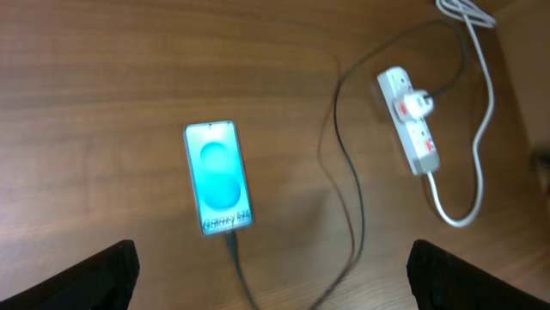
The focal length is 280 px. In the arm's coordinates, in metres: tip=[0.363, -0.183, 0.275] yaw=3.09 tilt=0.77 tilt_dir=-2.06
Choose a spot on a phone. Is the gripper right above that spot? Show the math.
Phone: at (216, 167)
Where the gripper would land: (188, 227)
Error right in the picture ~ 0.031 m
Error up in the picture ~ 0.080 m
Picture right, in the arm's axes = (cos(yaw), sin(yaw)) = (cos(3.09), sin(3.09)) = (-0.999, 0.052)
Picture up, in the arm's axes = (-sin(yaw), cos(yaw)) = (-0.052, -0.999)
Move = error right * picture right + error up * picture up = 0.031 * (-0.999, 0.052) + 0.080 * (-0.052, -0.999) = (-0.035, -0.078) m
Target = tip + move = (0.363, -0.183) + (-0.035, -0.078) = (0.328, -0.261) m
Distance to move = sqrt((-0.035)**2 + (-0.078)**2) = 0.085 m
Lined up (within 0.02 m)? 0.085 >= 0.02, so no
